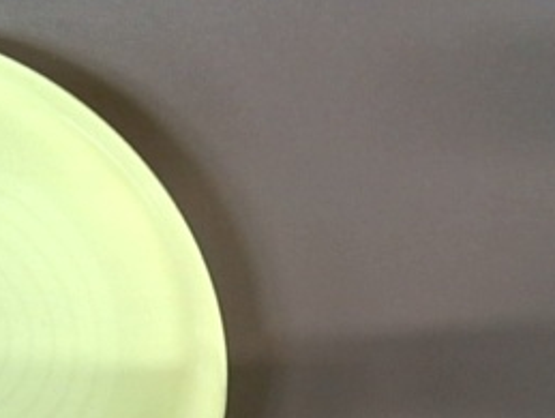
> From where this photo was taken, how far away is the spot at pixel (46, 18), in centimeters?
~22.4cm.
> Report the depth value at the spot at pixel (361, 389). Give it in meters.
~0.244m.
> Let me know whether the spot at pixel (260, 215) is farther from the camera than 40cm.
Nope.
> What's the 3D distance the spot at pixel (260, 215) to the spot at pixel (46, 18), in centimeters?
~7.8cm.
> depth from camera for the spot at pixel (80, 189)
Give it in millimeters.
~230mm.
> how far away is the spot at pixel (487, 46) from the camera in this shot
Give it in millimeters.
~215mm.
